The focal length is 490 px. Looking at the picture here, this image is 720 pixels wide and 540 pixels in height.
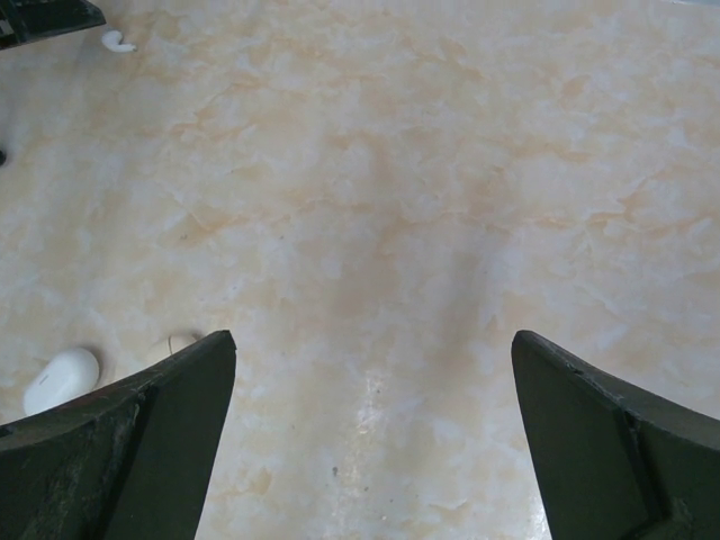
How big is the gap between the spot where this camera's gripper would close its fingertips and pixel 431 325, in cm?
21.0

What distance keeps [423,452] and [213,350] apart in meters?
0.249

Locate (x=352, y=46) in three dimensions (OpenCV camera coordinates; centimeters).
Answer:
(-0.5, -18.6, 40.6)

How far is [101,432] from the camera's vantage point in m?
0.080

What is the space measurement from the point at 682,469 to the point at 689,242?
318mm

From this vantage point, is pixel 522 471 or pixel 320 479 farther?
pixel 320 479

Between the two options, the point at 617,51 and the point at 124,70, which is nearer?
the point at 617,51

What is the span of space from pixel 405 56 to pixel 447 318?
214 mm

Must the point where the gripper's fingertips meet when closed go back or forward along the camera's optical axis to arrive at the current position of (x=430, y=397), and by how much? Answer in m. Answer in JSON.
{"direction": "forward", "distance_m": 0.195}

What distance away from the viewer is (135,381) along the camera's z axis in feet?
0.334

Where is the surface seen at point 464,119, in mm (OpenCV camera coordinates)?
(81, -116, 372)

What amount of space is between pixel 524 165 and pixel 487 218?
0.049m

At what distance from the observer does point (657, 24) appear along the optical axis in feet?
1.148

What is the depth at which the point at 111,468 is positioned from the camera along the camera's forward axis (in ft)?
0.271

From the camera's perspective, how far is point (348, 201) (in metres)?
0.383

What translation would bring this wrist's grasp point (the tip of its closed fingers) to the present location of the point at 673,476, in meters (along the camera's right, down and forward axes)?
(0.040, 0.008, -0.083)

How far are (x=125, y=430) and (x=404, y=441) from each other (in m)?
0.282

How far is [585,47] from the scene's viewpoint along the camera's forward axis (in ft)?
1.180

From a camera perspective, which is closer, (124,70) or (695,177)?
(695,177)

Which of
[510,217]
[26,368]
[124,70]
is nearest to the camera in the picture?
[510,217]

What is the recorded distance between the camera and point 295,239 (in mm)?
388

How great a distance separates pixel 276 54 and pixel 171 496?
0.394 meters

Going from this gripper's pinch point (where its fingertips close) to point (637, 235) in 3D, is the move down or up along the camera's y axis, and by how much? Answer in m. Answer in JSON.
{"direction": "up", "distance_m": 0.046}

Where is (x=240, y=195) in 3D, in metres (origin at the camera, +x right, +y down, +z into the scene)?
(-0.098, -0.062, 0.406)

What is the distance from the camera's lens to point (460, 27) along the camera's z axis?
386 millimetres

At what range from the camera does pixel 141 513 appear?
92 mm

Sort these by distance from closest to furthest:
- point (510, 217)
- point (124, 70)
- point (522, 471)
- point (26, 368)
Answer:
point (522, 471) < point (510, 217) < point (26, 368) < point (124, 70)
